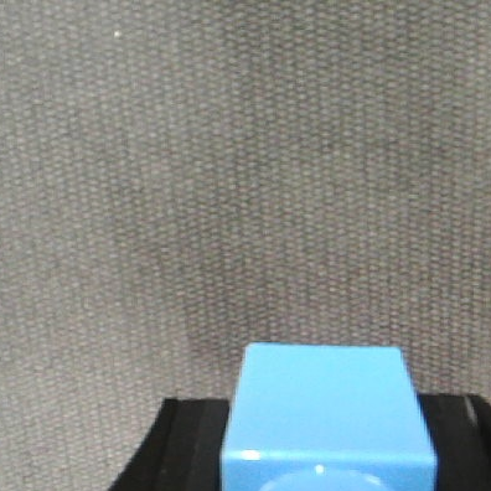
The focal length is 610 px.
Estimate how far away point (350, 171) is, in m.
0.14
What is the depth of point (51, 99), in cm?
14.4
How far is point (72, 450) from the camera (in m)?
0.17
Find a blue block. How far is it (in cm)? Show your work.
Position in the image: (327, 473)
Edges: (222, 469), (435, 469)
Apparent span = 435 - 222 = 213 px
Physical span ≈ 2.7 cm
Distance = focal length * physical span / apparent span = 610 * 2.7 / 213 = 7.7 cm
